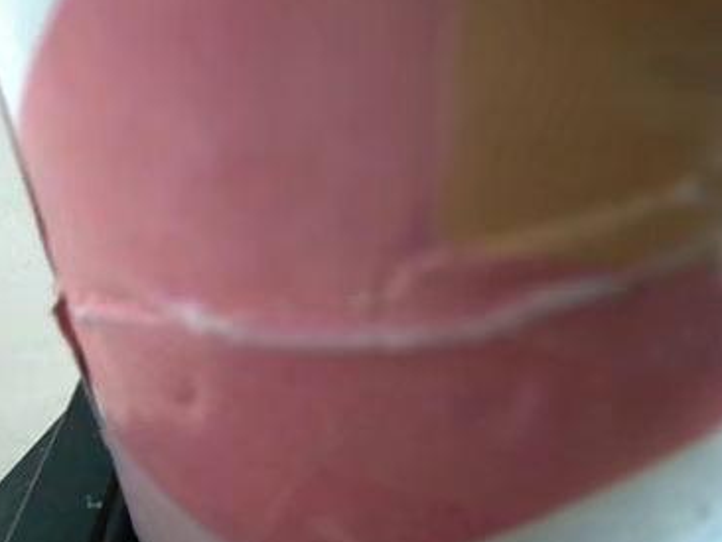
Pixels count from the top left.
### From this vantage point, how far off is pixel (555, 97)?
4.7 cm.

### Between pixel (632, 97) and pixel (75, 462), what's the distance?
5.4 cm.

### Depth comparison between pixel (632, 97) and pixel (75, 462): which is farther?
Pixel (75, 462).

